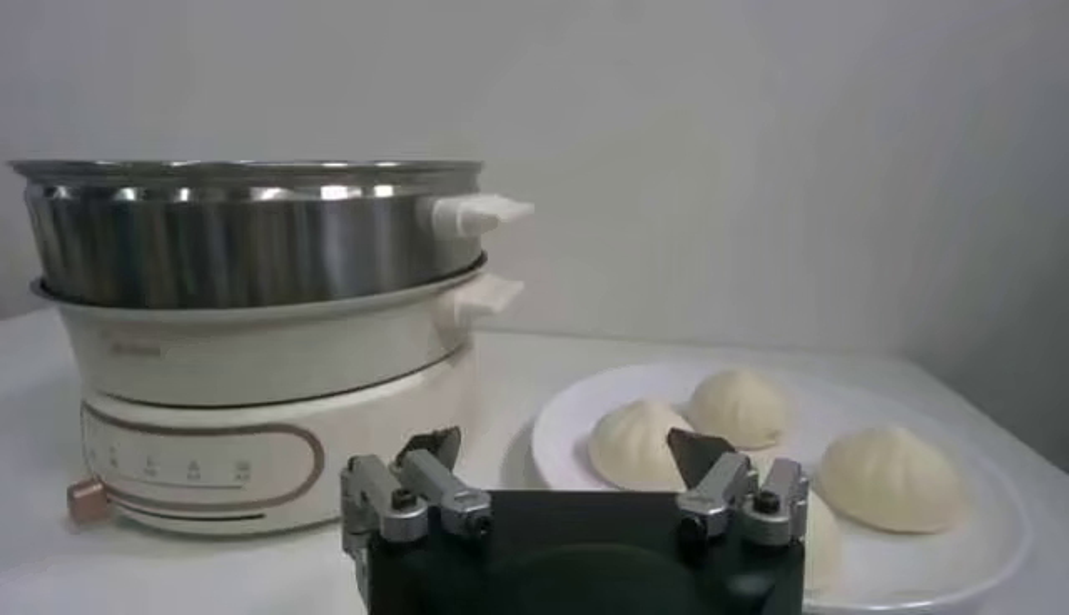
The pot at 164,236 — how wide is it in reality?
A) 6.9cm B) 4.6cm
A) 6.9cm
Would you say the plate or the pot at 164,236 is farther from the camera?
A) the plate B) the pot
A) the plate
